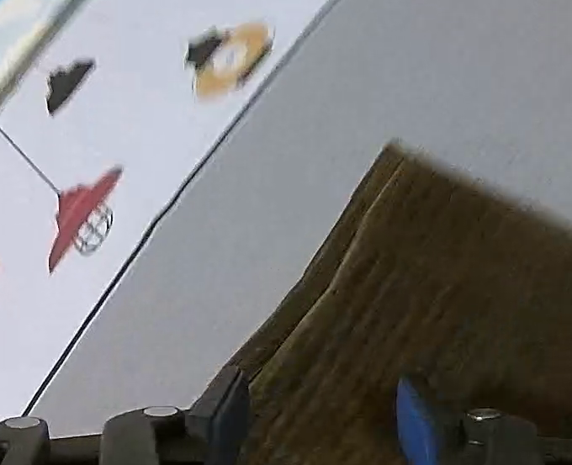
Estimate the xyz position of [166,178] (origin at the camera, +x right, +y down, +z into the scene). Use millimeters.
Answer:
(-67, -30, 349)

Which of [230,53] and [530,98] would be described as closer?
[530,98]

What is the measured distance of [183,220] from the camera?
1.064 feet

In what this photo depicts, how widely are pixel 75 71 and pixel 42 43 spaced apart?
0.377 feet

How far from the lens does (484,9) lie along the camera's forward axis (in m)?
0.279

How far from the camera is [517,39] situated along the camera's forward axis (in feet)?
0.853

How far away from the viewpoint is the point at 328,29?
336 millimetres

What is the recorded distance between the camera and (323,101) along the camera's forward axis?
309 mm

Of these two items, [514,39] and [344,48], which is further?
[344,48]

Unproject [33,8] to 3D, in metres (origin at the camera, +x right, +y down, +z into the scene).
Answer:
(-0.288, -0.251, 0.637)

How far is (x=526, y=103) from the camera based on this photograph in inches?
9.56

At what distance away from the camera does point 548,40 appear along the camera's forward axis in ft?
0.818

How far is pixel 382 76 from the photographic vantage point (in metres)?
0.296

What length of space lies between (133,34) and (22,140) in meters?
0.127

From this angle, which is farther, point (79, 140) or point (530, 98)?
point (79, 140)

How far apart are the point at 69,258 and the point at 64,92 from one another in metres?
0.176

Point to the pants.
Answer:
(498, 311)
